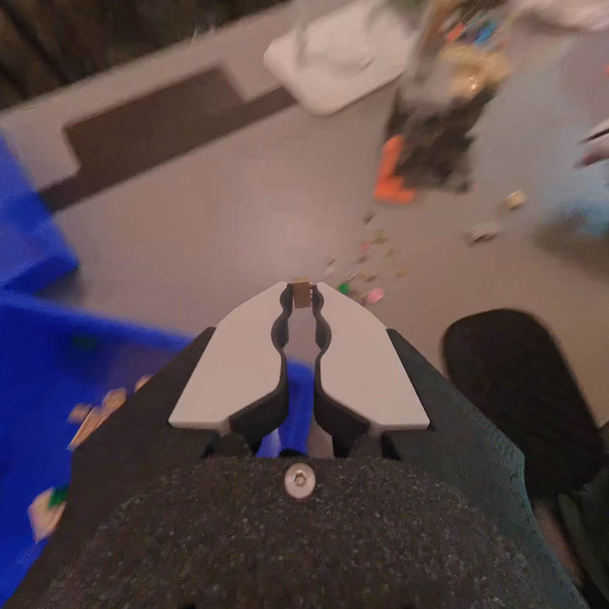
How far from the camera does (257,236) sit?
33.1 centimetres

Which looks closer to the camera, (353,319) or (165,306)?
(353,319)

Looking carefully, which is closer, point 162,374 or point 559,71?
point 162,374

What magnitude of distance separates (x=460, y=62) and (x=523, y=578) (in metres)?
0.420

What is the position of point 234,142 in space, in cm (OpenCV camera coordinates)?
(-10.1, -23.2, 36.7)

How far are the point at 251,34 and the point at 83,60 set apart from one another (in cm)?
164.9

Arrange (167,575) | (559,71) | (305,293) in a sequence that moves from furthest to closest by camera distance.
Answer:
(559,71) > (305,293) > (167,575)

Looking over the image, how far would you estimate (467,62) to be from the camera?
11.12 inches

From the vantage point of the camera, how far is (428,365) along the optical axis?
0.080 m

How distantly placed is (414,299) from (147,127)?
1.457 feet

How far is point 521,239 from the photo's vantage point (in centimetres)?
33.7

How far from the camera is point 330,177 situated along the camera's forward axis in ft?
1.168

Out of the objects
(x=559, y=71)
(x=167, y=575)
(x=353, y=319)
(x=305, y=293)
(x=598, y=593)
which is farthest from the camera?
(x=559, y=71)

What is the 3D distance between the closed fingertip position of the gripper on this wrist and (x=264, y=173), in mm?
279

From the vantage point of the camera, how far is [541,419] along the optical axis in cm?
26.0

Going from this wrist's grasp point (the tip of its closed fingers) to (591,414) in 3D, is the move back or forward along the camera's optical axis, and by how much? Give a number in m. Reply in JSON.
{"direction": "forward", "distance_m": 0.119}

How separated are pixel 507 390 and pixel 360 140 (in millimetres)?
370

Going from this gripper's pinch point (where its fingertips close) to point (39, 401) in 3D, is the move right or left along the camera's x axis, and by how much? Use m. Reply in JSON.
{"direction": "left", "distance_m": 0.278}

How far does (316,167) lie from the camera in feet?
1.181

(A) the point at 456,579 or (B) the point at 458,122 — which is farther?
(B) the point at 458,122

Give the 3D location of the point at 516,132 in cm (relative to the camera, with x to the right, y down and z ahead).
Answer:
(31.8, -25.8, 38.3)

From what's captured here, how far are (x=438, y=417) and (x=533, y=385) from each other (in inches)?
11.64

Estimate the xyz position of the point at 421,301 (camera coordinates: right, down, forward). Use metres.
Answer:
(0.143, -0.004, 0.313)

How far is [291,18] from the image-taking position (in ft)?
1.426

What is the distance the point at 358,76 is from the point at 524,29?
0.319 meters

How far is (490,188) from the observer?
0.356 metres

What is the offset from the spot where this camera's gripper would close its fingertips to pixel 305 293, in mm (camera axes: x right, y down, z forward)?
(2, 3, -2)
